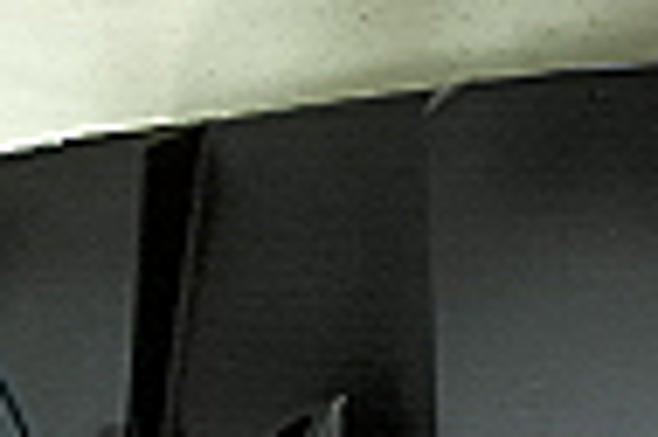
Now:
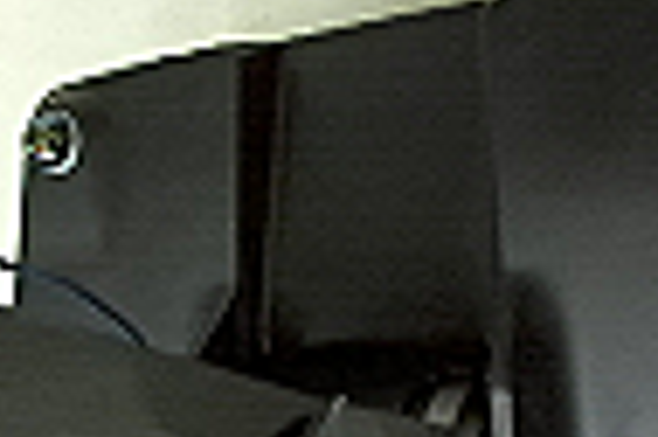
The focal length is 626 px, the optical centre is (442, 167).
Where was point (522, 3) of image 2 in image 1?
[469, 108]
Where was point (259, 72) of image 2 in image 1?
[174, 161]
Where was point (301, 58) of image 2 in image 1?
[224, 143]
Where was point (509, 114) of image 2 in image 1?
[451, 246]
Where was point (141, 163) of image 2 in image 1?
[30, 265]
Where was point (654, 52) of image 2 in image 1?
[626, 182]
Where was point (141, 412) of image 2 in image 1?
out of view
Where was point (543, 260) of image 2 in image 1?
[486, 434]
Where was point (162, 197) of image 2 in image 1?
[50, 310]
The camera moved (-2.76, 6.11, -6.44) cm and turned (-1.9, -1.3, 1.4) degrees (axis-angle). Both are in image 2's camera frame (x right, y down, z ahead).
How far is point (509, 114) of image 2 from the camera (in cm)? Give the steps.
Match in image 1: (451, 246)
Lens distortion: small
Corrected for the turn = (451, 246) rotated by (1.9, 1.3, -1.4) degrees = (467, 225)
Parallax in y = 225 - 114 = 111 px
Pixels from centre = 225 - 167 = 58 px
Depth = (focal length * move down - pixels from centre * move ahead) / parallax = (626 * 6.11 - 58 * (-6.44)) / 111 = (3824.86 - (-373.52)) / 111 = 4198.38 / 111 = 37.8 cm
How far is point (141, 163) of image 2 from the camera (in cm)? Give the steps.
Match in image 1: (30, 265)
Lens distortion: small
Corrected for the turn = (30, 265) rotated by (1.9, 1.3, -1.4) degrees = (54, 252)
Parallax in y = 252 - 163 = 89 px
Pixels from centre = 252 - 167 = 85 px
Depth = (focal length * move down - pixels from centre * move ahead) / parallax = (626 * 6.11 - 85 * (-6.44)) / 89 = (3824.86 - (-547.4)) / 89 = 4372.26 / 89 = 49.1 cm
